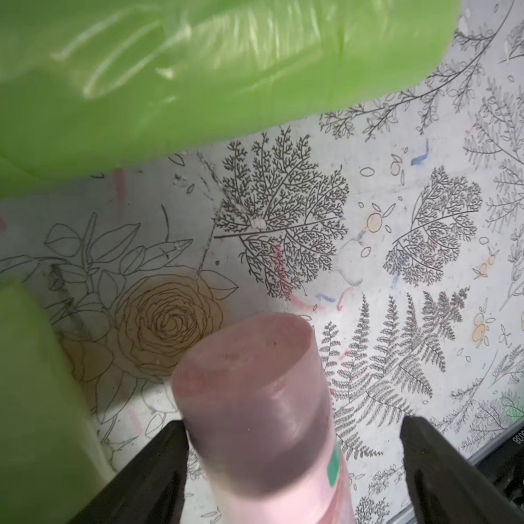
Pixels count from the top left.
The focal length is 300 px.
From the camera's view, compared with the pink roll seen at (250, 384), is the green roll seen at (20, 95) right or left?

Left

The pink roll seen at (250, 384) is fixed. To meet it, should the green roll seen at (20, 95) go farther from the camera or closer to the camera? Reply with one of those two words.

Farther

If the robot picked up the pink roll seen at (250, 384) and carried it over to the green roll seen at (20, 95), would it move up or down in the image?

Up

